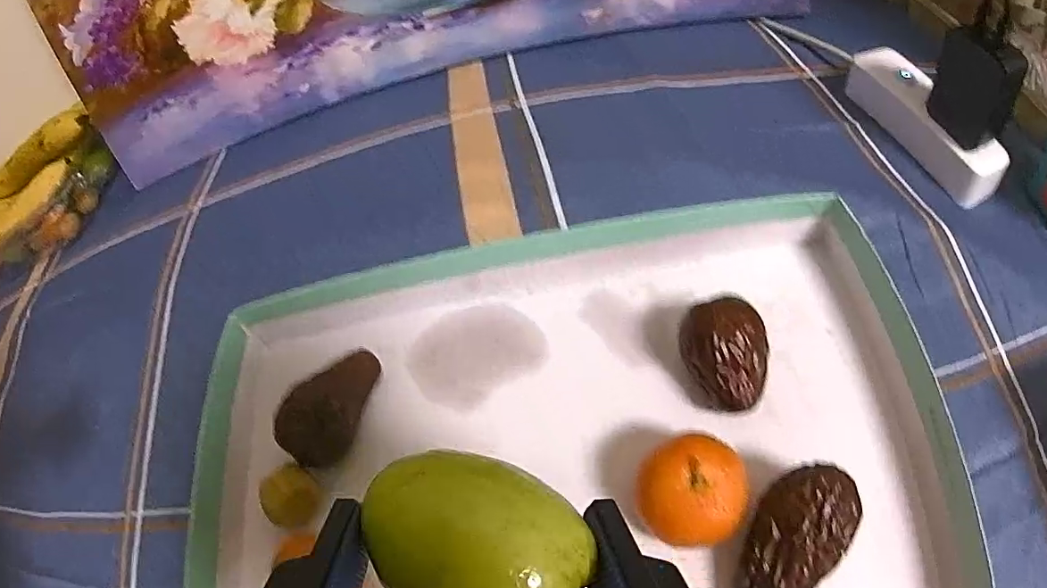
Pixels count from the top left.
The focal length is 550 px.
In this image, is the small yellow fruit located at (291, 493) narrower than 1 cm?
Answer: Nope
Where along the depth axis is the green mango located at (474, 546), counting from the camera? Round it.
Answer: Approx. 9 cm
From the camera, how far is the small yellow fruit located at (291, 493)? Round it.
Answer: Approx. 21 cm
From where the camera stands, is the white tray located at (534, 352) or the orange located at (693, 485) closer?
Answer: The orange
